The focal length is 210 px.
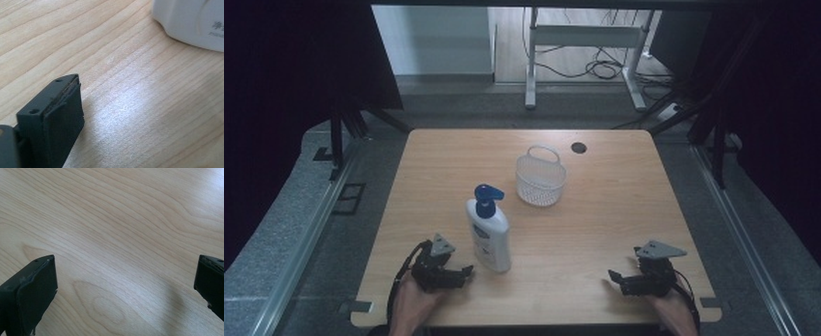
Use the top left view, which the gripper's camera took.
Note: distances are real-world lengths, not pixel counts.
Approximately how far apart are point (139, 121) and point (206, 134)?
0.035 metres

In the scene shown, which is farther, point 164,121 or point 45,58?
point 45,58

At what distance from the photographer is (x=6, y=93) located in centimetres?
12.0

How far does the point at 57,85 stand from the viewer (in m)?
0.087

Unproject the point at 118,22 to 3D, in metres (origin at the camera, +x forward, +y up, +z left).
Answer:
(0.131, 0.038, -0.004)

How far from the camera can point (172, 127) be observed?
103 millimetres

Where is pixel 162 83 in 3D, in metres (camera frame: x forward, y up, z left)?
(0.113, 0.000, -0.028)

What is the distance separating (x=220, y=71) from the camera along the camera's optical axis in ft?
0.366

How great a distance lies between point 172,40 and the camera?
12.3 centimetres

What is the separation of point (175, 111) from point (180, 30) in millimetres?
44

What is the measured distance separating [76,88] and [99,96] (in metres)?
0.026

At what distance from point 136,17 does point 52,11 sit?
0.175 ft

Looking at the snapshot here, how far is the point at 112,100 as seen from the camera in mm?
112

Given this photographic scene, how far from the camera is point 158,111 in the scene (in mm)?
107

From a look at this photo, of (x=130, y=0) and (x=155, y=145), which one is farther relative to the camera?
(x=130, y=0)

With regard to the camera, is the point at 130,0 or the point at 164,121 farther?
the point at 130,0

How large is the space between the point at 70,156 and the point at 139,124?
0.037 metres

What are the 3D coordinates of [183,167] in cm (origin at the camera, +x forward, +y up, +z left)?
(9.5, -4.0, -3.4)

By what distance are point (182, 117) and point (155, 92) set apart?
0.019m

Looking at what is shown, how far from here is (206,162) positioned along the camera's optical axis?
0.094 meters

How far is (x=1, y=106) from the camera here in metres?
0.117
